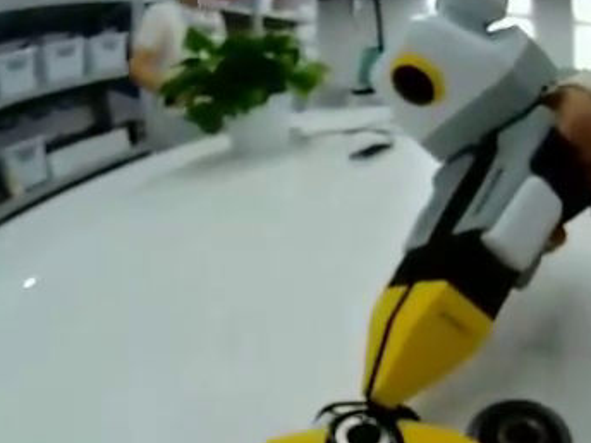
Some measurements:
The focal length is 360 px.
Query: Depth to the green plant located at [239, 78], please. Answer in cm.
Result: 70.8 cm
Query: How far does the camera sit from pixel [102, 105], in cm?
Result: 247.5 cm
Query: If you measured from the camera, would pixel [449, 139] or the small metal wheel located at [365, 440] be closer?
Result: the small metal wheel located at [365, 440]
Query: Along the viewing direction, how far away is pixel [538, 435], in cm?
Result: 9.0 cm
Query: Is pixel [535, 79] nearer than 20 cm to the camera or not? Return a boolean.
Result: true
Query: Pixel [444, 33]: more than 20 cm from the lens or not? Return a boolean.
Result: false
